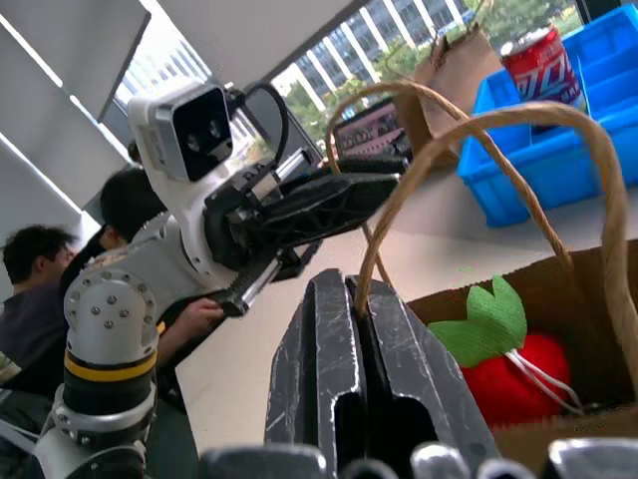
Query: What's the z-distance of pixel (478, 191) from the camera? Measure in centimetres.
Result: Pixel (478, 191) sits about 46 cm away.
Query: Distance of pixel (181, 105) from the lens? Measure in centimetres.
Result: Estimated at 19 cm.
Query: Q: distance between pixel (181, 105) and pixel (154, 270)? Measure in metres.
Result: ~0.11 m
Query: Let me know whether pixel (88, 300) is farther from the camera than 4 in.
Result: Yes.
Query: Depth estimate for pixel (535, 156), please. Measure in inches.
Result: Approximately 16 in.
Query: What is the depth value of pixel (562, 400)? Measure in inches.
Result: Close to 9 in.
